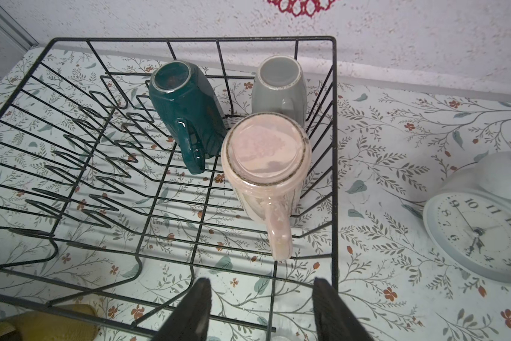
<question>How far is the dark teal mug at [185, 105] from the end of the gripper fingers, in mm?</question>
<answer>My estimate: 213mm.</answer>
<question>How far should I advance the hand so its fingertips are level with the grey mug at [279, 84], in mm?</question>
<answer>191mm forward.</answer>
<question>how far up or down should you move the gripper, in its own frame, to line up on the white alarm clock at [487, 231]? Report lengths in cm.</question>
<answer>Move the gripper 5.2cm down.</answer>
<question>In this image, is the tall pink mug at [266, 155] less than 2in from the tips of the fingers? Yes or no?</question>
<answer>no</answer>
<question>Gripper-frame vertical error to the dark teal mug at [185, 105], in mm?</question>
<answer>Go 51mm up.</answer>
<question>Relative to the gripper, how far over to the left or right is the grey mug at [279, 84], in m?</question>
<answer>Something like 0.019m to the right.</answer>
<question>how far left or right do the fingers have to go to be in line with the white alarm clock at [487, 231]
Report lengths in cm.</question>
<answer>Probably 23.2cm to the right.</answer>
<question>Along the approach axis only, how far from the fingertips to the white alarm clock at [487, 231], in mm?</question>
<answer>About 102mm, forward only.</answer>
